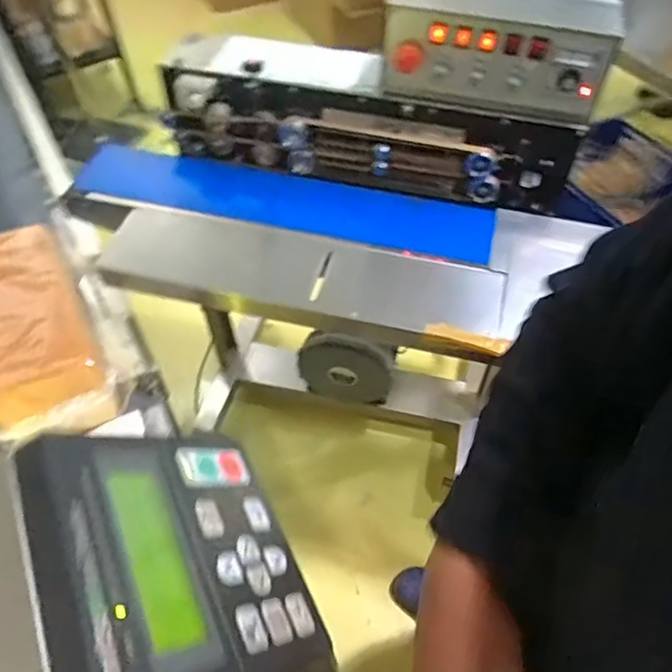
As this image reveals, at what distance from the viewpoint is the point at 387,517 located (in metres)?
1.392

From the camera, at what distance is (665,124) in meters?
2.137

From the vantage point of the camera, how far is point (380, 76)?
2.981 feet

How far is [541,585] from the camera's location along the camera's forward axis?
1.131 feet

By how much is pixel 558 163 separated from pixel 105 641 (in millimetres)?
950

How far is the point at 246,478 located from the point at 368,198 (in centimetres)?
75.0

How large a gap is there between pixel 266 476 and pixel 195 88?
2.900 ft

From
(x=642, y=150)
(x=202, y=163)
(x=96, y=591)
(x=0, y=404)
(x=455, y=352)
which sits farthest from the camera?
(x=642, y=150)

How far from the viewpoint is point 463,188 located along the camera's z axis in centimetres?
98.1

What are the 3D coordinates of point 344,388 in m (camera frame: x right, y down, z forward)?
(0.022, 0.136, 1.420)

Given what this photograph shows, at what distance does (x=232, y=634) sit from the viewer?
0.278 metres

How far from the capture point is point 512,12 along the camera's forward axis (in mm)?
861

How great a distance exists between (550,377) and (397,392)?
3.676ft

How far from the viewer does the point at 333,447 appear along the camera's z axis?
153.3 centimetres

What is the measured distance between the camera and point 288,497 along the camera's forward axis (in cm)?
139.1

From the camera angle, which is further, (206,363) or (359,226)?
(206,363)

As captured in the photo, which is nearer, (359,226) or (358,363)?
(359,226)

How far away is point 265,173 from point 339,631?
3.358ft

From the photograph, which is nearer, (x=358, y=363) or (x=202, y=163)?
(x=202, y=163)

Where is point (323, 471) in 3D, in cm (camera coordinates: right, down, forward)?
(-3.4, 36.6, 148.9)

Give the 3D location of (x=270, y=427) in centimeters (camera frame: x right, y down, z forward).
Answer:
(-17.5, 24.8, 150.1)

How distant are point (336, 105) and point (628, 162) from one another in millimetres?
1365

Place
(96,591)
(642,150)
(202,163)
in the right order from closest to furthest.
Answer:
(96,591)
(202,163)
(642,150)
